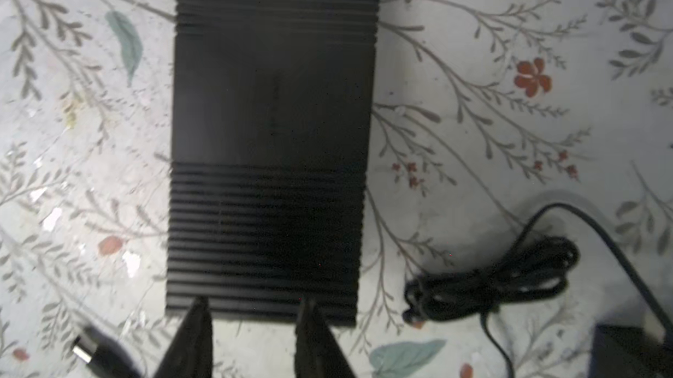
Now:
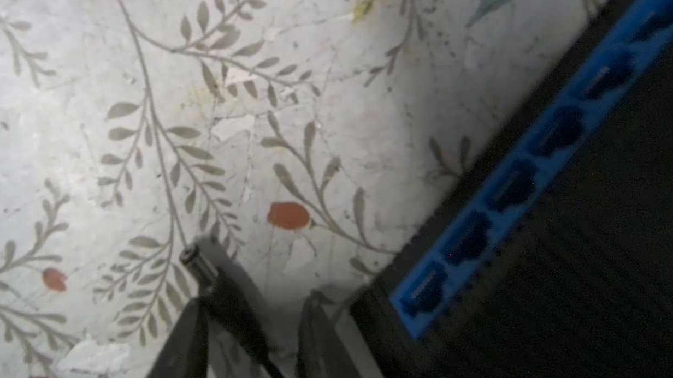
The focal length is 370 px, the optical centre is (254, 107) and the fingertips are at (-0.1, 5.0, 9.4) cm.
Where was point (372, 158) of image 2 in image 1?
[131, 185]
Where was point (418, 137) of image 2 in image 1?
[147, 158]
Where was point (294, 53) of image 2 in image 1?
[54, 164]
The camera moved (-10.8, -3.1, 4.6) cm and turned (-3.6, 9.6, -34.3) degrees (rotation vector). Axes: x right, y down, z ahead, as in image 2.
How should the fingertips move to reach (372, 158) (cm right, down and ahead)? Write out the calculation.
Same point in image 1: (131, 185)
Lens distortion: small
Without the rotation = (131, 185) rotated by (3.6, -9.6, 34.3) degrees = (44, 60)
Disparity in x = 44 - 372 = -328 px
Pixels from centre = 44 - 254 = -210 px
Depth = (focal length * move right - pixels from centre * move ahead) / disparity = (370 * (-10.8) - (-210) * 4.6) / (-328) = (-3996 - (-966)) / (-328) = -3030 / (-328) = 9.2 cm
Right of the camera = (x - centre x) * depth / focal length = (372 - 254) * 9.2 / 370 = 2.9 cm
Down from the camera = (y - centre y) * depth / focal length = (158 - 107) * 9.2 / 370 = 1.3 cm
Offset = (right, down, depth) - fingertips = (2.9, 1.3, 9.2) - (-0.1, 5.0, 9.4) = (3.0, -3.7, -0.2) cm
Between the fingers? no
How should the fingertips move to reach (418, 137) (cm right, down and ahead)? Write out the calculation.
Same point in image 1: (147, 158)
Lens distortion: small
Without the rotation = (147, 158) rotated by (3.6, -9.6, 34.3) degrees = (75, 46)
Disparity in x = 75 - 418 = -343 px
Pixels from centre = 75 - 254 = -179 px
Depth = (focal length * move right - pixels from centre * move ahead) / disparity = (370 * (-10.8) - (-179) * 4.6) / (-343) = (-3996 - (-823.4)) / (-343) = -3172.6 / (-343) = 9.2 cm
Right of the camera = (x - centre x) * depth / focal length = (418 - 254) * 9.2 / 370 = 4.1 cm
Down from the camera = (y - centre y) * depth / focal length = (137 - 107) * 9.2 / 370 = 0.7 cm
Offset = (right, down, depth) - fingertips = (4.1, 0.7, 9.2) - (-0.1, 5.0, 9.4) = (4.2, -4.3, -0.2) cm
Between the fingers? no
